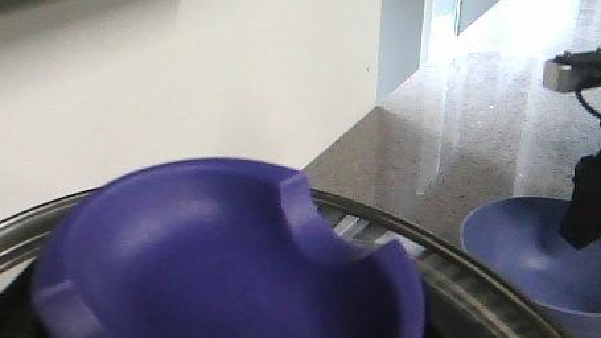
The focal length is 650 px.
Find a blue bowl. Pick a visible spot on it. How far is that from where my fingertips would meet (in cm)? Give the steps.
Where the fingertips would meet: at (223, 302), depth ≈ 11.6 cm
Blue bowl: at (212, 316), depth ≈ 10.7 cm
Forward = object depth - fingertip depth = 10.7 - 11.6 = -0.9 cm
Right of the fingertips ≈ -0.2 cm
Down from the fingertips ≈ 0.0 cm
Total distance = sqrt(forward^2 + right^2 + down^2) = sqrt((-0.9)^2 + (-0.2)^2 + 0.0^2) = 0.9 cm
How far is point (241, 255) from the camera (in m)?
0.116
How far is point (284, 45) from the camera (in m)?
0.653
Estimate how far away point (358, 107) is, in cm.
84.8
